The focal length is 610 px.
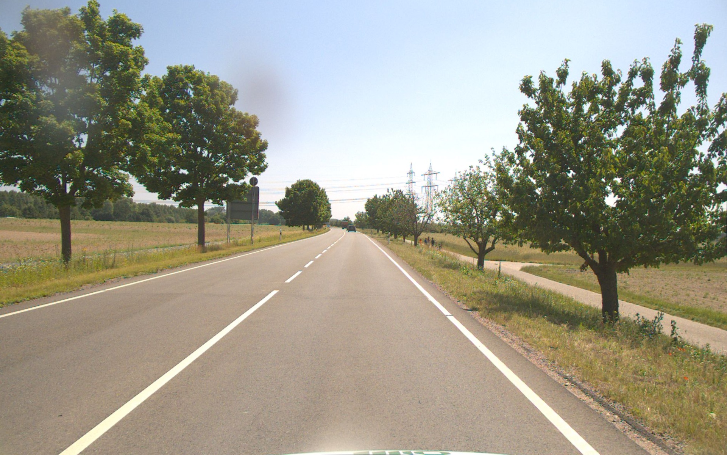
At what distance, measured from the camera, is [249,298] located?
1264 cm

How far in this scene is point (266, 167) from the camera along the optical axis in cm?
3709

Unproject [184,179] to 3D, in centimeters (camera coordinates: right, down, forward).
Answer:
(-1026, -234, 3399)

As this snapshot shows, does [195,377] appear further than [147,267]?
No

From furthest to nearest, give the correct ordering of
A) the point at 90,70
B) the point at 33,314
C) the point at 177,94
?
the point at 177,94, the point at 90,70, the point at 33,314

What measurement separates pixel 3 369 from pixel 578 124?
1297cm

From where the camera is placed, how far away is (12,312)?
10244mm

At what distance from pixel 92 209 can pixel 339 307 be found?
543 inches

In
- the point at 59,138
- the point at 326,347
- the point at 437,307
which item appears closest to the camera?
the point at 326,347

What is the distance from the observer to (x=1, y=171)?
747 inches

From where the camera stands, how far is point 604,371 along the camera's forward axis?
667 centimetres

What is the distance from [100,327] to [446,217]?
2130 centimetres

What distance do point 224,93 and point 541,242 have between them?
26.4 metres

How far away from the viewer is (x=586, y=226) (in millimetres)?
13401

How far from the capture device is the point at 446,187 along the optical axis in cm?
2821

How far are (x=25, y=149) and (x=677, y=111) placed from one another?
19.4 meters

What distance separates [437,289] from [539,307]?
293cm

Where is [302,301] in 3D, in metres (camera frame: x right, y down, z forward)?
(-1.37, 1.50, 12.51)

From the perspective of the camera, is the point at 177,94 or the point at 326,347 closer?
the point at 326,347

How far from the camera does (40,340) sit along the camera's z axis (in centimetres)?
784

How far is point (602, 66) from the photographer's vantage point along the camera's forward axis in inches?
536

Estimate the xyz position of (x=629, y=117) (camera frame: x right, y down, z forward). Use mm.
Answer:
(5922, -2313, 13929)

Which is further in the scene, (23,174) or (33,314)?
(23,174)
